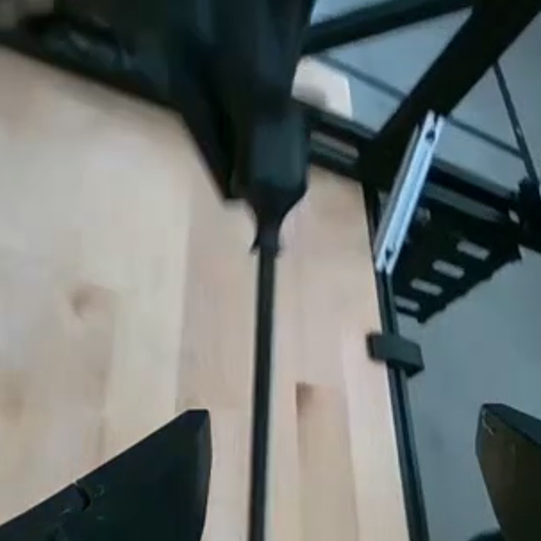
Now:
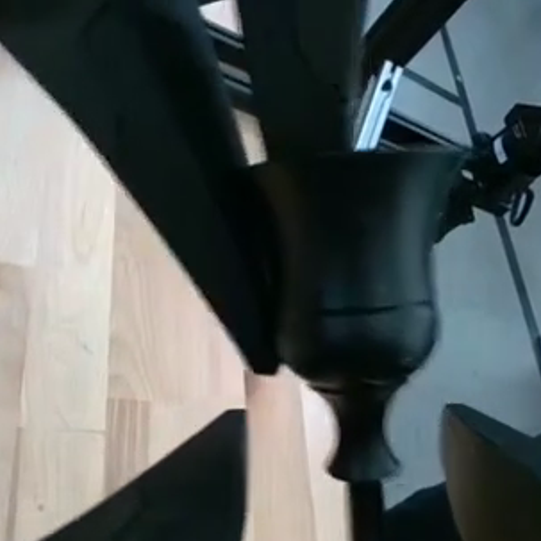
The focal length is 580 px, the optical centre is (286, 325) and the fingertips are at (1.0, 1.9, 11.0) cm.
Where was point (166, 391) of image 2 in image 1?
[226, 400]
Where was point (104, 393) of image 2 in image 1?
[173, 397]
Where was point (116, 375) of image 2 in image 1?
[185, 384]
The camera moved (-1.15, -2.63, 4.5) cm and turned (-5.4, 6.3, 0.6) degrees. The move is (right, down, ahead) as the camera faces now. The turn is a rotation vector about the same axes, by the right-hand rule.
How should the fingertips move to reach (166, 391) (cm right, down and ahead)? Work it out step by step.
Match in image 1: (226, 400)
Lens distortion: small
Without the rotation = (226, 400) rotated by (5.4, -6.3, -0.6) degrees = (162, 347)
Parallax in y = 347 - 391 = -44 px
Pixels from centre = 347 - 325 = 22 px
Depth = (focal length * move down - pixels from centre * move ahead) / parallax = (580 * (-2.63) - 22 * 4.5) / (-44) = (-1525.4 - 99) / (-44) = -1624.4 / (-44) = 36.9 cm
Right of the camera = (x - centre x) * depth / focal length = (166 - 286) * 36.9 / 580 = -7.6 cm
Down from the camera = (y - centre y) * depth / focal length = (391 - 325) * 36.9 / 580 = 4.2 cm
From the fingertips = (right, down, depth) - fingertips = (-7.6, 4.2, 36.9) - (1.0, 1.9, 11.0) = (-8.6, 2.3, 25.9) cm
If I closed now, would that point be between the fingertips? no
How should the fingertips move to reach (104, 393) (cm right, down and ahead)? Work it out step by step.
Match in image 1: (173, 397)
Lens distortion: small
Without the rotation = (173, 397) rotated by (5.4, -6.3, -0.6) degrees = (107, 345)
Parallax in y = 345 - 393 = -48 px
Pixels from centre = 345 - 325 = 20 px
Depth = (focal length * move down - pixels from centre * move ahead) / parallax = (580 * (-2.63) - 20 * 4.5) / (-48) = (-1525.4 - 90) / (-48) = -1615.4 / (-48) = 33.7 cm
Right of the camera = (x - centre x) * depth / focal length = (104 - 286) * 33.7 / 580 = -10.6 cm
Down from the camera = (y - centre y) * depth / focal length = (393 - 325) * 33.7 / 580 = 4.0 cm
From the fingertips = (right, down, depth) - fingertips = (-10.6, 4.0, 33.7) - (1.0, 1.9, 11.0) = (-11.6, 2.1, 22.7) cm
If I closed now, would that point be between the fingertips? no
